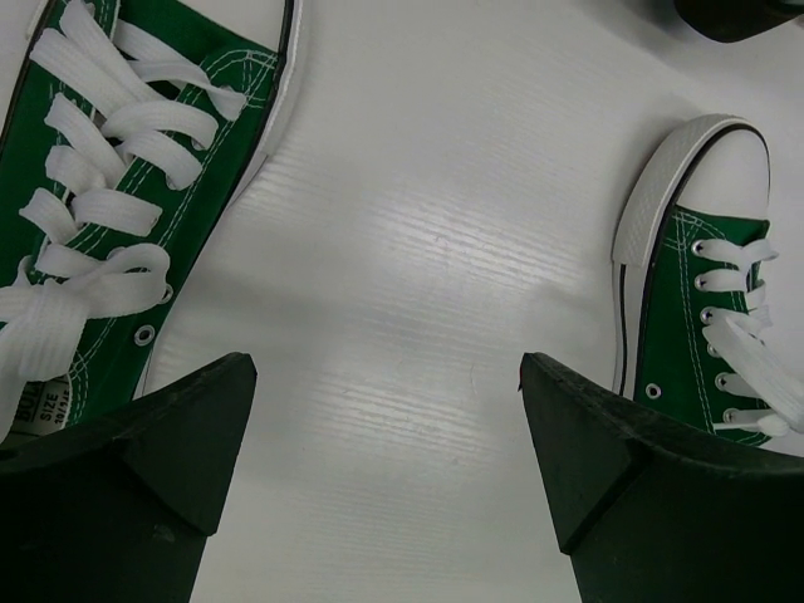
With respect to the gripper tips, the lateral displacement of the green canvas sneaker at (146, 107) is 7.6 cm to the left.
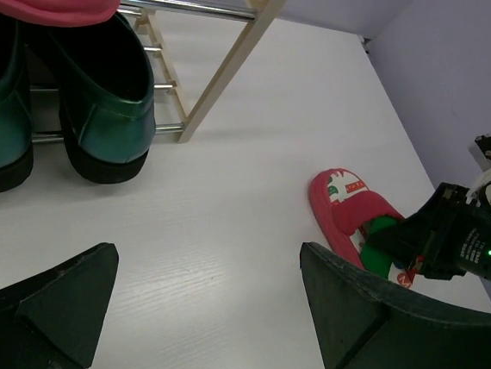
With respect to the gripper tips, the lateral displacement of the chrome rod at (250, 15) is 2.9 cm to the right.
